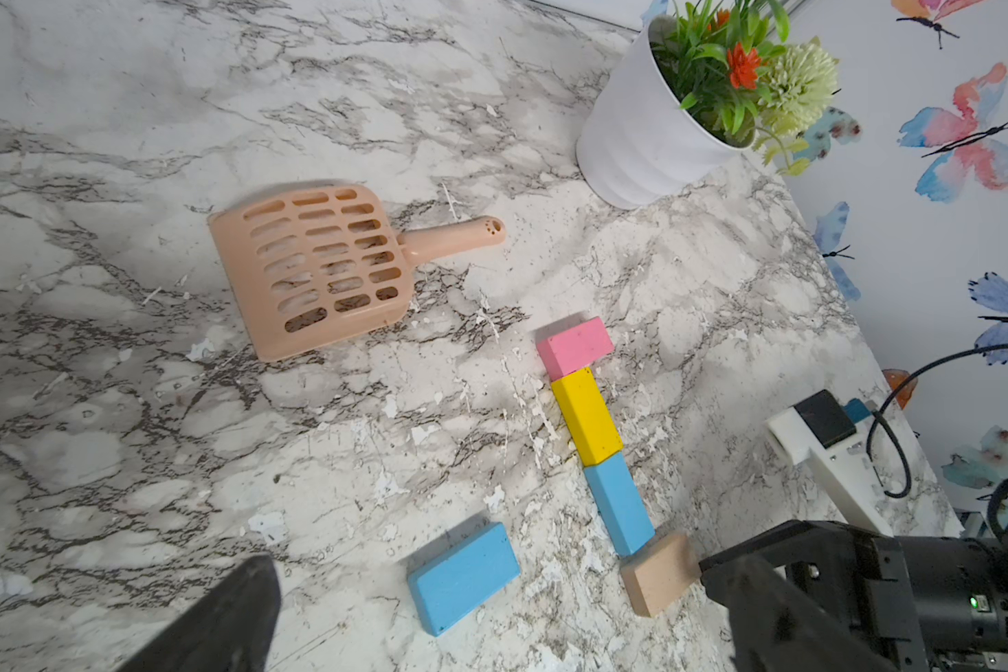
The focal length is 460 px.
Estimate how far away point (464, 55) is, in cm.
42.8
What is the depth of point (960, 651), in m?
0.248
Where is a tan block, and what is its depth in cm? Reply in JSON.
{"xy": [661, 572], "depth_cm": 30.9}
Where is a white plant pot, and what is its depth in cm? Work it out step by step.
Pixel: (647, 148)
Opposite edges: (613, 71), (681, 188)
Apparent size = √((681 − 613)² + (188 − 71)²) = 135 px
Actual size ≈ 11.1 cm
Distance from the camera = focal length × actual size ÷ apparent size = 460 × 11.1 ÷ 135 = 37.8 cm
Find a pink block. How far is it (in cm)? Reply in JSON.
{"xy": [583, 343], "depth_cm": 35.3}
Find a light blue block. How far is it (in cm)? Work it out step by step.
Pixel: (460, 578)
Opposite edges: (418, 610), (511, 546)
Apparent size = √((511 − 418)² + (610 − 546)²) = 113 px
Actual size ≈ 5.9 cm
Distance from the camera = focal length × actual size ÷ apparent size = 460 × 5.9 ÷ 113 = 24.0 cm
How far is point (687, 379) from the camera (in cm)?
42.0
